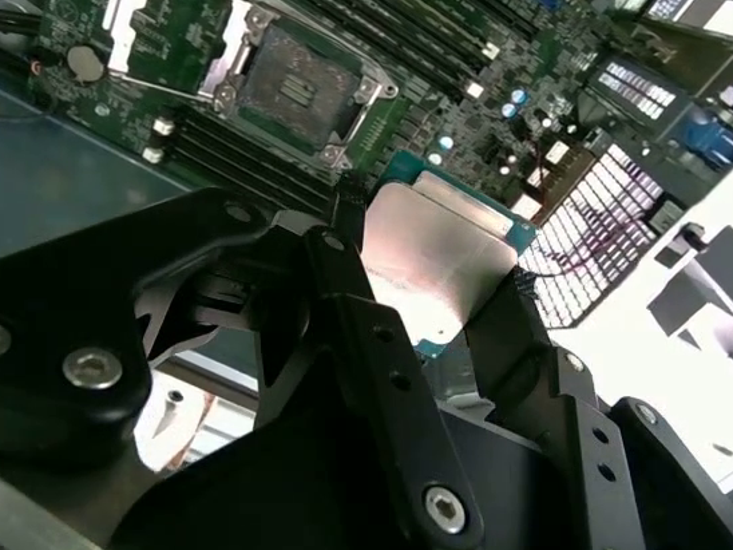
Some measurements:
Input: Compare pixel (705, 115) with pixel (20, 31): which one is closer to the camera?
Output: pixel (705, 115)
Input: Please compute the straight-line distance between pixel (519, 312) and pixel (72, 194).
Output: 27.0 centimeters
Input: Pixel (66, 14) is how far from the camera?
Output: 30.8 centimeters
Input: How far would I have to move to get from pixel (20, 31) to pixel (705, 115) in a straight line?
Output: 36.8 centimeters
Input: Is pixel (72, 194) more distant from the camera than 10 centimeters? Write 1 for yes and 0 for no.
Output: 1
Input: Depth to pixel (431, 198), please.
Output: 13.3 centimeters
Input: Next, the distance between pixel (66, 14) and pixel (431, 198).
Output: 28.7 centimeters
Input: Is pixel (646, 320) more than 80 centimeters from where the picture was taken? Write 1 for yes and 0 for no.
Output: 0
